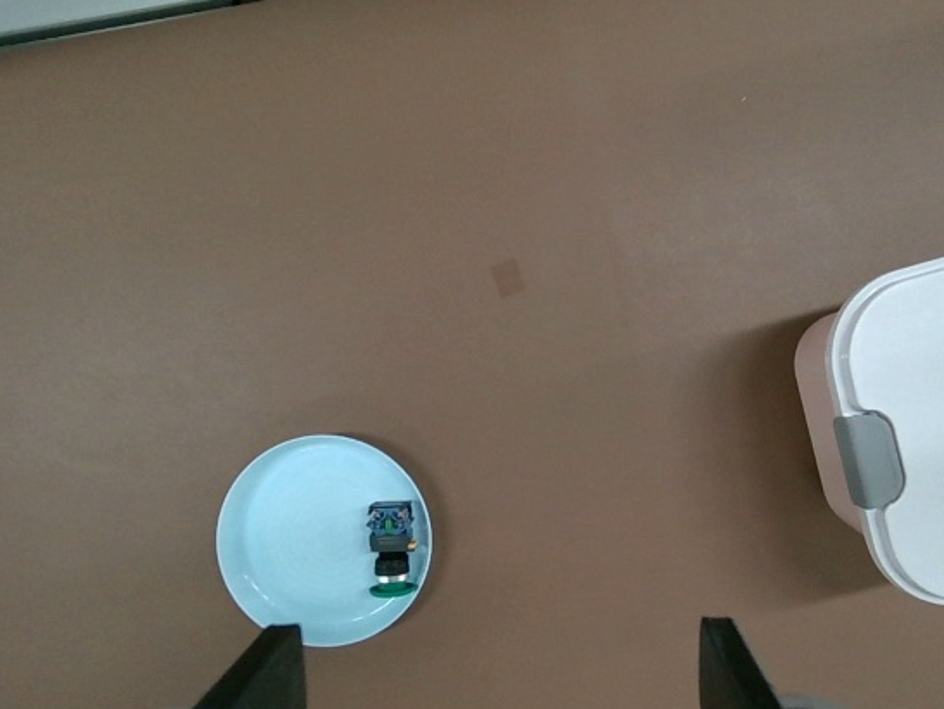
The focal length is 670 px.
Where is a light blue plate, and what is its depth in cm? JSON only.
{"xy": [294, 557], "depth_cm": 59.1}
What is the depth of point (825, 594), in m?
0.608
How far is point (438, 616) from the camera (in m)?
0.598
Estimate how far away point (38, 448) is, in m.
0.586
